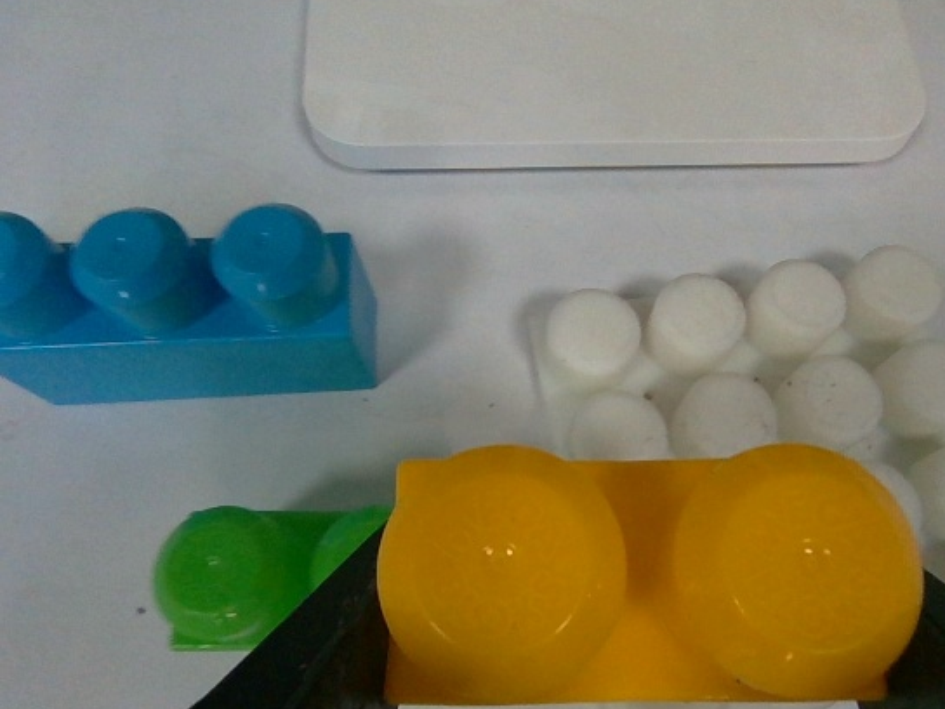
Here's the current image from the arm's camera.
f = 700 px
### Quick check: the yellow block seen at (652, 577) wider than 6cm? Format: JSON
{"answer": false}

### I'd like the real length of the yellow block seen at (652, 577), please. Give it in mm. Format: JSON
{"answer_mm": 58}

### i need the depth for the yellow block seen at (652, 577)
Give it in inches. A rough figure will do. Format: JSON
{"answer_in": 3}

